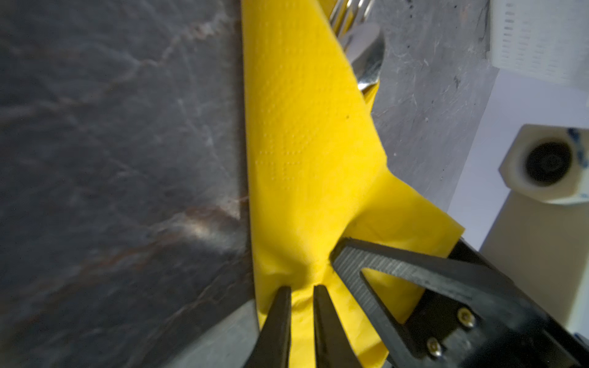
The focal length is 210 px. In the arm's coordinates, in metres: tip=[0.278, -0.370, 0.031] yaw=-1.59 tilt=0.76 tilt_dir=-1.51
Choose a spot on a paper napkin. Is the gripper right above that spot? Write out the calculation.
Paper napkin: pixel (306, 143)
Spot straight below the gripper: (292, 296)
Error right in the image ≈ 0.008 m
Error up in the image ≈ 0.066 m
Image right, in the arm's axes = (cos(yaw), sin(yaw)) = (cos(-1.59), sin(-1.59)) = (-0.019, -1.000)
Image up, in the arm's axes = (-sin(yaw), cos(yaw)) = (1.000, -0.019)
Move = error right × image right + error up × image up = 0.008 × (-0.019, -1.000) + 0.066 × (1.000, -0.019) = (0.066, -0.009) m
New position = tip + move = (0.278, -0.370) + (0.066, -0.009) = (0.344, -0.379) m
Distance to move = √(0.066² + (-0.009)²) = 0.067 m
Lined up (within 0.02 m)? 0.067 ≥ 0.02, so no
